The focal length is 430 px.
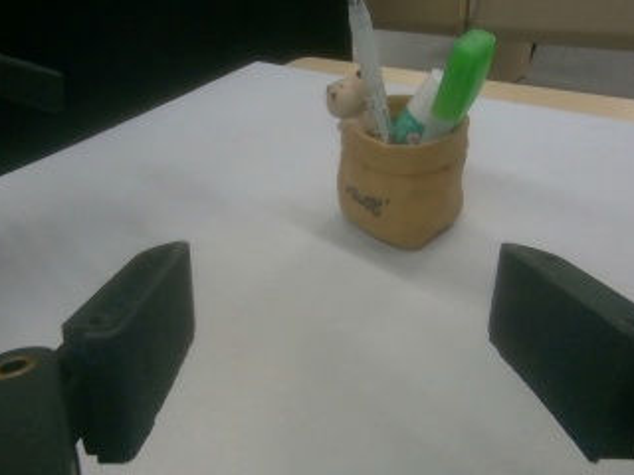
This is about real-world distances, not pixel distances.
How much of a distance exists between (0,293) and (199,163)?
0.654ft

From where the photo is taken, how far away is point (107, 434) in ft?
0.215

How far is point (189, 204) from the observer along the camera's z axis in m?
0.363

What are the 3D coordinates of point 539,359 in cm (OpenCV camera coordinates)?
(4.3, 2.3, 8.4)

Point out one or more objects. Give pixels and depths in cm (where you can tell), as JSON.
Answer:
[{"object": "pen", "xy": [369, 64], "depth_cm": 24.2}, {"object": "teal band", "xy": [409, 129]}]

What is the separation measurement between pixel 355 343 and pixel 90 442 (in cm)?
17.8

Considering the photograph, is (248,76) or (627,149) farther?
(248,76)

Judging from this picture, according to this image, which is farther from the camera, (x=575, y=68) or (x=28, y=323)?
(x=575, y=68)

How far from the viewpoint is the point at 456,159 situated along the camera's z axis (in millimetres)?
253

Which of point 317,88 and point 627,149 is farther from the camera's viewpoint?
point 317,88

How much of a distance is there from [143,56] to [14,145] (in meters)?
0.266

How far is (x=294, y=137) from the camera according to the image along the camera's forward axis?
0.437m

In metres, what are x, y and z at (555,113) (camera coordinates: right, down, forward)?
(0.219, -0.114, 0.402)

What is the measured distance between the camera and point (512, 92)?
1.638 ft

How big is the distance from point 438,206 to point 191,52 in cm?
70.3

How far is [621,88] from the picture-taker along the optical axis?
1865 millimetres

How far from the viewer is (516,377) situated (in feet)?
0.677

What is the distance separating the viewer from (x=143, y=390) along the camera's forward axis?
2.75 inches
